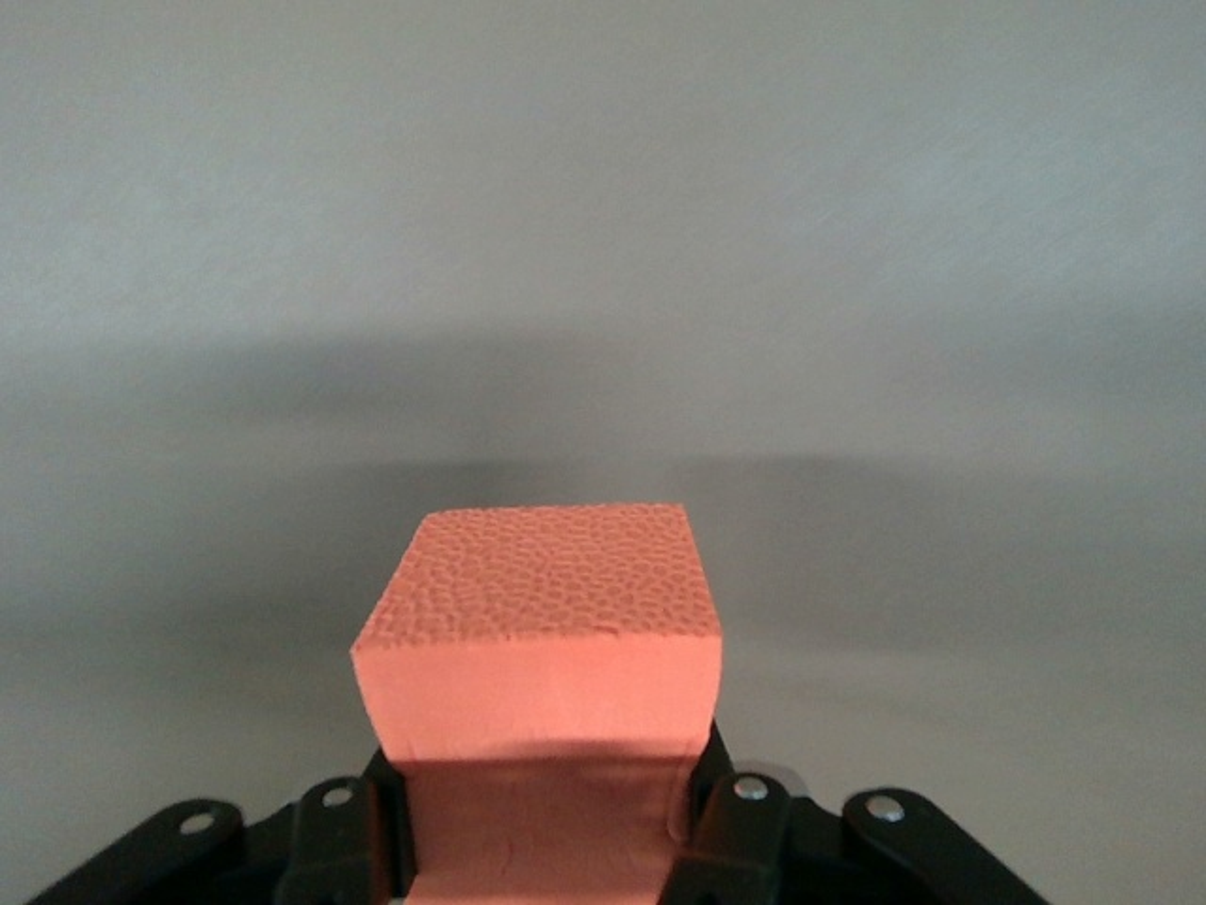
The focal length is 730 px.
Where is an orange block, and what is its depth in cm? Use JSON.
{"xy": [537, 649], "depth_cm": 12.1}
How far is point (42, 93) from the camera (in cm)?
25.9
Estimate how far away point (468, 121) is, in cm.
24.7
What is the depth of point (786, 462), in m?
0.261
